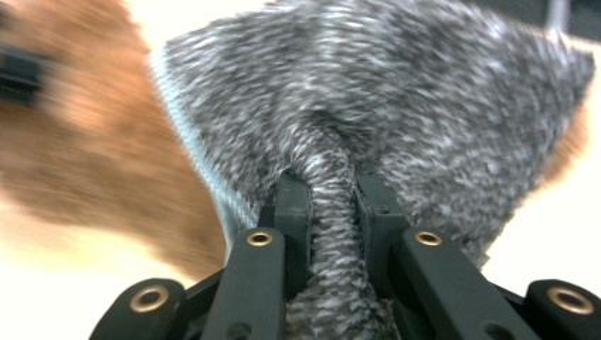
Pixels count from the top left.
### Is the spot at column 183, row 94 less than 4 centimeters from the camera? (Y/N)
N

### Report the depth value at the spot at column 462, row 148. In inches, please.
3.8

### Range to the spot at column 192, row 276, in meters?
0.203

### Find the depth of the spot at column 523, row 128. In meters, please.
0.095

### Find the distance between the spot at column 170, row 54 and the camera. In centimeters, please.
9.1

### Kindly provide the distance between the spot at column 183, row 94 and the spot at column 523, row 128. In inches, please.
4.1

